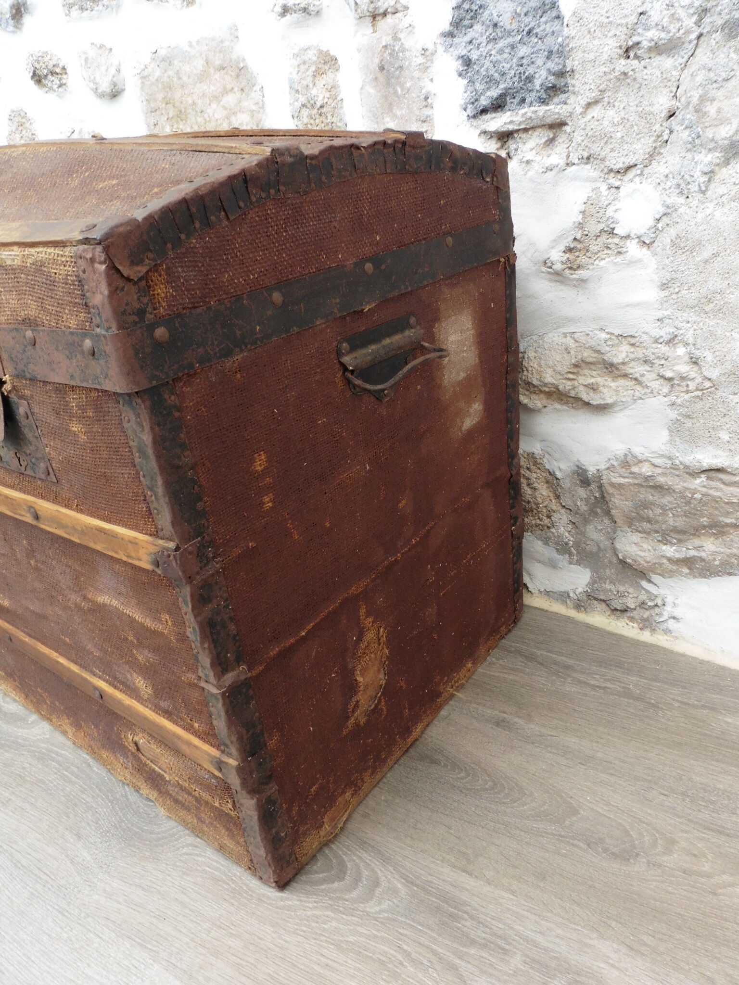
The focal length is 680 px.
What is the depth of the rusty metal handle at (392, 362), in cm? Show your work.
Edge pixels: (349, 387), (445, 349)
True span ~ 9.1 cm
Span in pixels = sqrt((445 - 349)**2 + (387 - 349)**2) = 103 px
Distance = focal length * true span / span in pixels = 680 * 9.1 / 103 = 60.1 cm
